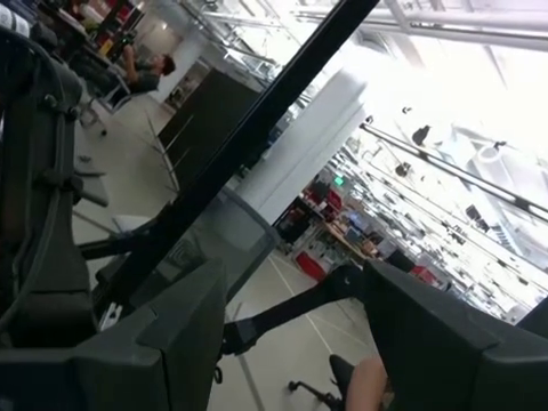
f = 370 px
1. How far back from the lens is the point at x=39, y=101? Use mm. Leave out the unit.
282
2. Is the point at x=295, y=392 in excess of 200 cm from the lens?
yes
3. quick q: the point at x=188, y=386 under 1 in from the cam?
no
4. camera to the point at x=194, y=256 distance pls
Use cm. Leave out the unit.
187.5
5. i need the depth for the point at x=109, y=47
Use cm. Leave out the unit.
353.7
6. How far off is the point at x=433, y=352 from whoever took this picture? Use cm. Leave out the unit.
7.0
